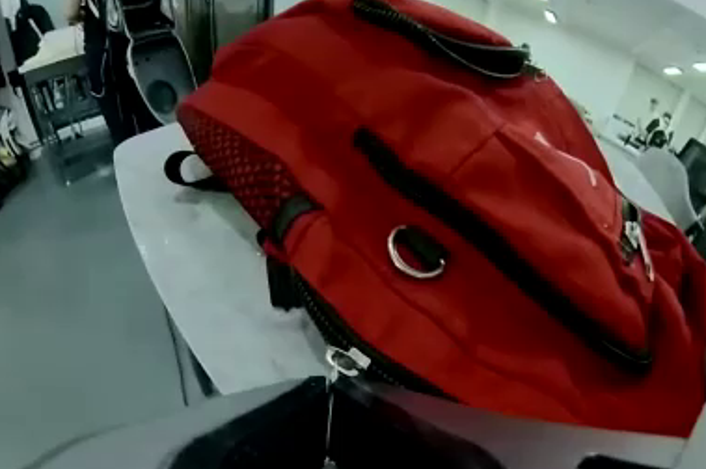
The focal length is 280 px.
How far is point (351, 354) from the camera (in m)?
0.12
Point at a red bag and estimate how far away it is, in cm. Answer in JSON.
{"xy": [511, 198], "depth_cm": 11.8}
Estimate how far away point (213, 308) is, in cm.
13.8
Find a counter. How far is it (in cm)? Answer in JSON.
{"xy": [203, 298], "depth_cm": 14.1}
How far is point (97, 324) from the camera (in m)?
0.88
